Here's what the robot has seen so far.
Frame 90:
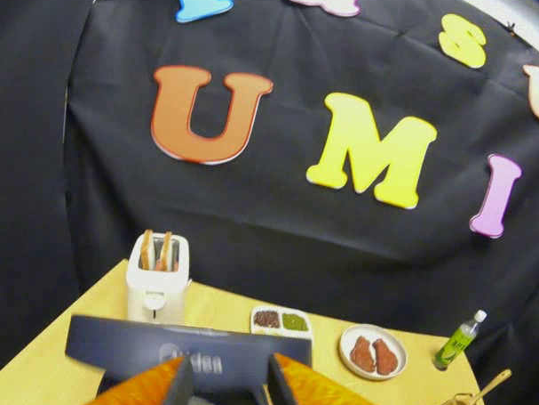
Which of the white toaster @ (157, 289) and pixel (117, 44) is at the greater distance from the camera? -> pixel (117, 44)
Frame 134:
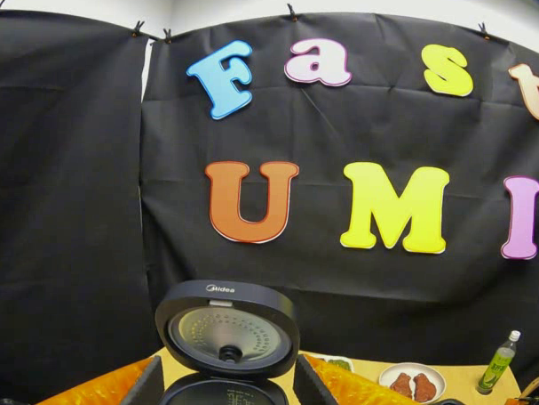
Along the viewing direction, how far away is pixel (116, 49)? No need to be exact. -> 86 cm
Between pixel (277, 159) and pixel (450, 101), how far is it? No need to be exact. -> 64 cm
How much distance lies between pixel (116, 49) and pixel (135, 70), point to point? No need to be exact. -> 14 cm
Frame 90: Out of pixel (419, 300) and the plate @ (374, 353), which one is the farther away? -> pixel (419, 300)
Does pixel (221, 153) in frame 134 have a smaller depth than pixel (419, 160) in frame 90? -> no
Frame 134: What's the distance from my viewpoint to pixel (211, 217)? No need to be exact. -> 95 cm
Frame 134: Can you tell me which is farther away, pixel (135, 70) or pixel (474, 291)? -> pixel (135, 70)
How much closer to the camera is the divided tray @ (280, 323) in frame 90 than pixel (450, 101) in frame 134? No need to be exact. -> 13 cm
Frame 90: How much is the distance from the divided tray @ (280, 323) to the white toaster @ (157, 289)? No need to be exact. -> 31 cm
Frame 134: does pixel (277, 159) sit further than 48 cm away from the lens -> yes
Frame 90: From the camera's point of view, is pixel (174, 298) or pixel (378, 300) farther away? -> pixel (378, 300)
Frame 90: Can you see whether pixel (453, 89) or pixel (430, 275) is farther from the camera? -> pixel (430, 275)
